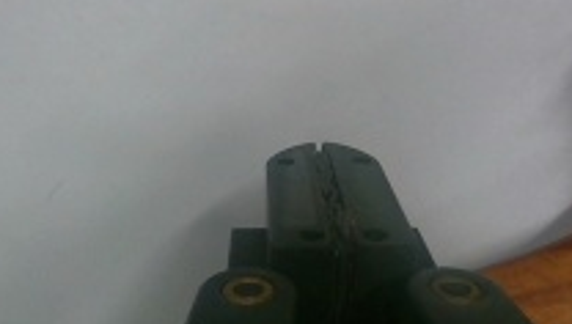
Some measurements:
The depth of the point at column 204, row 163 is 13.0 cm.
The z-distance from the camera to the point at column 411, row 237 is 8.0 cm.
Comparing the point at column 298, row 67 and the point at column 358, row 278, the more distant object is the point at column 298, row 67.
